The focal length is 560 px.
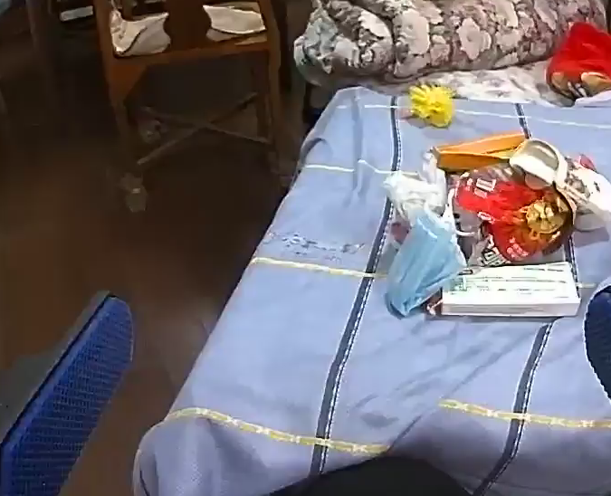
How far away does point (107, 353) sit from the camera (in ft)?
0.35

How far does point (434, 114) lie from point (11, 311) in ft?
3.33

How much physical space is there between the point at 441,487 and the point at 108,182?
1.44 meters

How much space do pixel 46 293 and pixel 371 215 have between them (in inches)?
37.75

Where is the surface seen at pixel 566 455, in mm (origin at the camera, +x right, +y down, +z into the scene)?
(159, 140, 311)

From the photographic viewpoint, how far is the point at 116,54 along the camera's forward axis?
3.864 ft

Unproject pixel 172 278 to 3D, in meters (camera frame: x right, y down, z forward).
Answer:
(-0.297, 0.074, 1.230)

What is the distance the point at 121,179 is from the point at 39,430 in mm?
1413

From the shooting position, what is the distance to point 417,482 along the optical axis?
12.71 inches

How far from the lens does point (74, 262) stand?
1285mm

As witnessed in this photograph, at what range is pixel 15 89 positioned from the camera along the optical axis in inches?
87.90

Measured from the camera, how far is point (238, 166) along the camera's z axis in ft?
5.20

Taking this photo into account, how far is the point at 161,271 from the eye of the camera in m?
1.25

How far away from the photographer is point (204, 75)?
218.2 cm

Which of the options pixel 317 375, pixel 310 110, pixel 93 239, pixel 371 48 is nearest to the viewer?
pixel 317 375

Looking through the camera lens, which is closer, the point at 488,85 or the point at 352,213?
the point at 352,213

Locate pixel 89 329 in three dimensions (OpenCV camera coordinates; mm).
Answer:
(-41, 17, 100)

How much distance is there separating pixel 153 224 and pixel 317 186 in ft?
3.05

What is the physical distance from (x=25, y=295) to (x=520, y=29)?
1.36m

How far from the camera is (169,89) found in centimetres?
210.0

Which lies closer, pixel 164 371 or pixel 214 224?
pixel 164 371

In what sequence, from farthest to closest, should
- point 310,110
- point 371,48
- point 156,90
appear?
point 156,90 → point 310,110 → point 371,48
